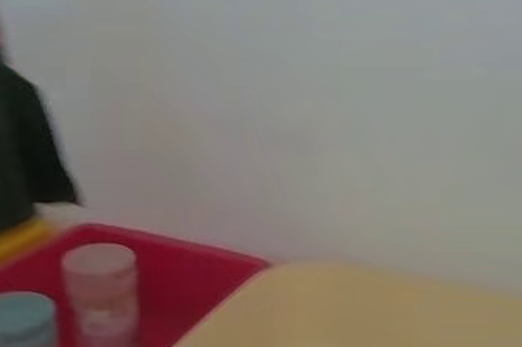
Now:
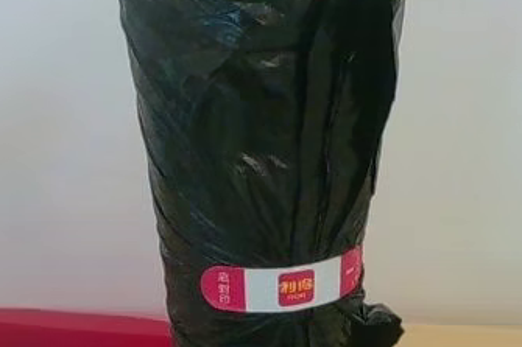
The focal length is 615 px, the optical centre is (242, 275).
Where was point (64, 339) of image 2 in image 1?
[160, 255]
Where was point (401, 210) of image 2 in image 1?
[439, 195]
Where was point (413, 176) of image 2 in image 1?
[453, 169]
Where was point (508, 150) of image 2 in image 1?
out of view
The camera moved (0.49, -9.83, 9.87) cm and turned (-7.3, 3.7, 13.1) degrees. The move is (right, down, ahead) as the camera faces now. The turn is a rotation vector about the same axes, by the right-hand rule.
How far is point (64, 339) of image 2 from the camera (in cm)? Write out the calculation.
Same point in image 1: (160, 255)
Lens distortion: small
Corrected for the turn = (160, 255) rotated by (7.3, -3.7, -13.1) degrees = (107, 200)
Disparity in y = 200 − 339 = -139 px
Pixels from centre = 200 − 275 = -75 px
Depth = (focal length × move down − pixels from centre × move ahead) ÷ disparity = (615 × (-9.83) − (-75) × 9.87) ÷ (-139) = (-6045.45 − (-740.25)) ÷ (-139) = -5305.2 ÷ (-139) = 38.2 cm
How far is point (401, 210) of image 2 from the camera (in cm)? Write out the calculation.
Same point in image 1: (439, 195)
Lens distortion: small
Corrected for the turn = (439, 195) rotated by (7.3, -3.7, -13.1) degrees = (369, 77)
Disparity in y = 77 − 210 = -133 px
Pixels from centre = 77 − 275 = -198 px
Depth = (focal length × move down − pixels from centre × move ahead) ÷ disparity = (615 × (-9.83) − (-198) × 9.87) ÷ (-133) = (-6045.45 − (-1954.26)) ÷ (-133) = -4091.19 ÷ (-133) = 30.8 cm
